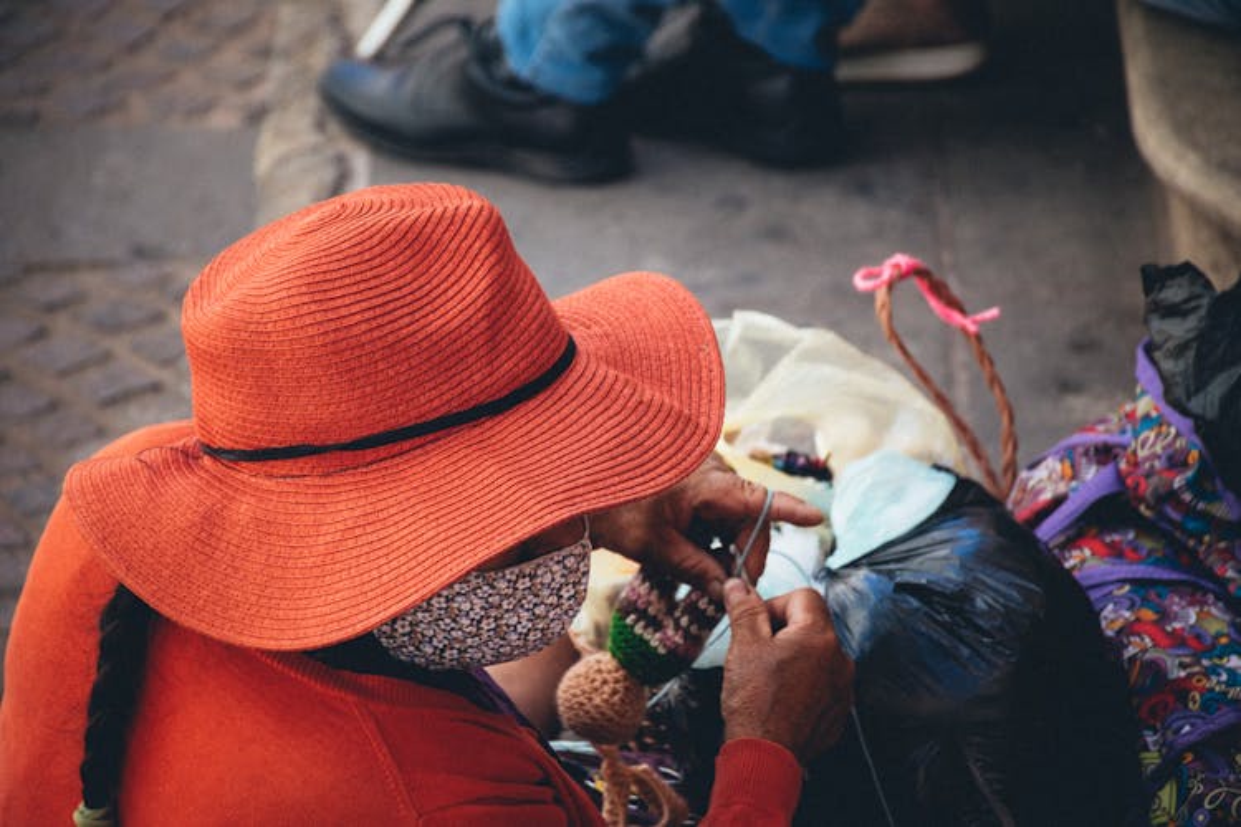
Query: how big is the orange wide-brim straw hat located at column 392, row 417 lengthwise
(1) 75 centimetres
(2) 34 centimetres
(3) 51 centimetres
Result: 2
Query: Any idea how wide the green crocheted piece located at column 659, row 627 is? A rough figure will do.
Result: 6 centimetres
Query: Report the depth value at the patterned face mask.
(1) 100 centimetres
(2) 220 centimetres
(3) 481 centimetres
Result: 1
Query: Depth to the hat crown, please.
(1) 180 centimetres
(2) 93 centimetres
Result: 2
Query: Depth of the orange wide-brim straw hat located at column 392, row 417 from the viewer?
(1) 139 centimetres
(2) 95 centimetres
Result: 2
